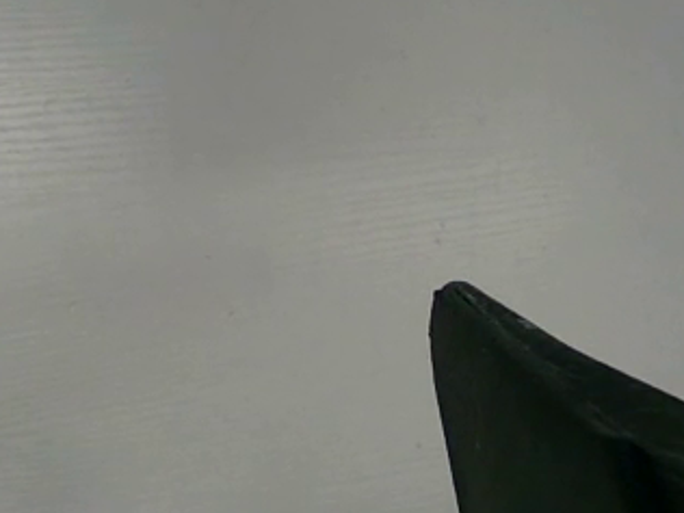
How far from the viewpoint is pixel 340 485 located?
372 mm

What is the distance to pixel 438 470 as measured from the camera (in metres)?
0.386

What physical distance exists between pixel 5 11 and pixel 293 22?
12.8 cm

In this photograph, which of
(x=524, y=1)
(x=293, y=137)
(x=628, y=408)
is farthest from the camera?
(x=524, y=1)

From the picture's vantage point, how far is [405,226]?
390 millimetres

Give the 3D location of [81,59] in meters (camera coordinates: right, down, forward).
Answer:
(-0.113, -0.085, 0.352)

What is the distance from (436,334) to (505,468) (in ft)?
0.128

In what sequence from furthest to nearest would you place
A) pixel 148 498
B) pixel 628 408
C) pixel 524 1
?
pixel 524 1 → pixel 148 498 → pixel 628 408

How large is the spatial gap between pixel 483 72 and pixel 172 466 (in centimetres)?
22.8

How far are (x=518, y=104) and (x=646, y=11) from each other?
0.287 feet

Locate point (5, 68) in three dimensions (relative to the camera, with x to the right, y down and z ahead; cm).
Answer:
(-14.3, -8.0, 34.2)

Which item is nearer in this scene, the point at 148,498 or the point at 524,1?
the point at 148,498

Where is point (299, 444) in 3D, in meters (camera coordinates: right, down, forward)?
(-0.019, 0.080, 0.369)

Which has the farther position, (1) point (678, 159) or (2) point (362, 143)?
(1) point (678, 159)

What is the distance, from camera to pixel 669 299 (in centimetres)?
42.5

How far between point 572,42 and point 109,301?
0.253 m

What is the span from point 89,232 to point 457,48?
19.1 centimetres

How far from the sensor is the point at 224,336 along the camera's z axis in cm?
36.2

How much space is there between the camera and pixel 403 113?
39.3 cm

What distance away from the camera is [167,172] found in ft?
1.180

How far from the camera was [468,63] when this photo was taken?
1.327 ft

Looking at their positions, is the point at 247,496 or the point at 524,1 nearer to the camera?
the point at 247,496

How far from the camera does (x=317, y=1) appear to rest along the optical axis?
15.16 inches
